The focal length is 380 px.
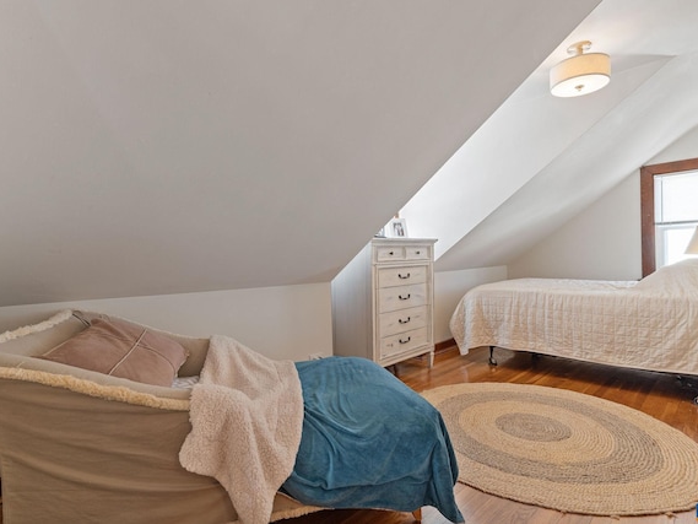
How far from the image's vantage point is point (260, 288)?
2.43 m

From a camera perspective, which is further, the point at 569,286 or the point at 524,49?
the point at 569,286

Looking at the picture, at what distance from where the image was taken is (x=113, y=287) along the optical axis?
1.77 meters

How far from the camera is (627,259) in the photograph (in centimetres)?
432

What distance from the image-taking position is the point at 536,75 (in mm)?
2513

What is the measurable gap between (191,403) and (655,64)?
3196 mm

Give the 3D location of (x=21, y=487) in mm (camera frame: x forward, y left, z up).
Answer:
(1007, 886, -611)

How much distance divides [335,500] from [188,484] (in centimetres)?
44

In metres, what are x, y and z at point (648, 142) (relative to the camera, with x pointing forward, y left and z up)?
(3.61, -2.86, 1.14)

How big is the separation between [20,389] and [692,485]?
2433 millimetres

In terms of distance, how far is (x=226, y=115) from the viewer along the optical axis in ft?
4.05

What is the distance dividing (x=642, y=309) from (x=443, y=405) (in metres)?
1.54

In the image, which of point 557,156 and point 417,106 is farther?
point 557,156

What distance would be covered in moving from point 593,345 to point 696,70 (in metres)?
2.04

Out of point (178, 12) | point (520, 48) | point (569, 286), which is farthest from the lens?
point (569, 286)

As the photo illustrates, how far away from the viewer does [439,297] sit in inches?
155

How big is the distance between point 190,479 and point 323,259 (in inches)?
60.3

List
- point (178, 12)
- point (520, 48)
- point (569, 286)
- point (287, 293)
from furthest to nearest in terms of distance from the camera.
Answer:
1. point (569, 286)
2. point (287, 293)
3. point (520, 48)
4. point (178, 12)

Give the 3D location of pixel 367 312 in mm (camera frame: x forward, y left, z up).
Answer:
(2747, -134, -369)

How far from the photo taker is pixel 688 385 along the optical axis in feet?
8.71

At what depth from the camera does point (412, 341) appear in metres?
3.01

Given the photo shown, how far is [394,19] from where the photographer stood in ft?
3.96

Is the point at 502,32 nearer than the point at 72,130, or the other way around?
the point at 72,130
